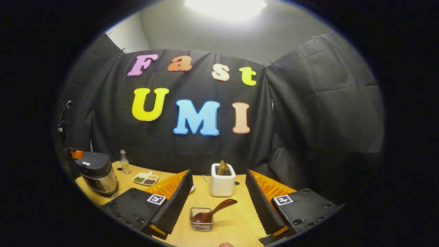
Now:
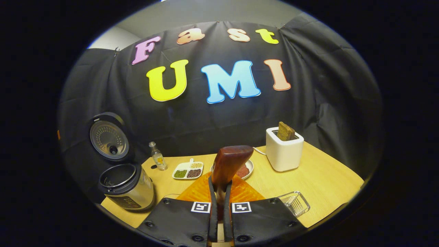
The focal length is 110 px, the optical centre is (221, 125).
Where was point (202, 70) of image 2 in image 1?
[177, 102]
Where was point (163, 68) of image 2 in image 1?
[148, 90]
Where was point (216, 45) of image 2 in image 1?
[197, 80]
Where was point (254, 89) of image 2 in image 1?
[213, 129]
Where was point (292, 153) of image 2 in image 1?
[224, 185]
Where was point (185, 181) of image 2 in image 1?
[141, 185]
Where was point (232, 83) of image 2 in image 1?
[197, 120]
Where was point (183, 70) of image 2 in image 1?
[162, 98]
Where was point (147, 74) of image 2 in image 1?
[135, 91]
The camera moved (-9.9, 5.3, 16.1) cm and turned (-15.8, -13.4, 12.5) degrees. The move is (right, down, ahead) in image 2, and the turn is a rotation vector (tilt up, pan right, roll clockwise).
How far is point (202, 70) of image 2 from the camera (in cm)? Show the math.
Same point in image 1: (177, 102)
Lens distortion: too large to triangulate
Depth: about 66.3 cm
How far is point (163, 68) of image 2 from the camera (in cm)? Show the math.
Same point in image 1: (148, 90)
Lens distortion: too large to triangulate
Depth: about 61.9 cm
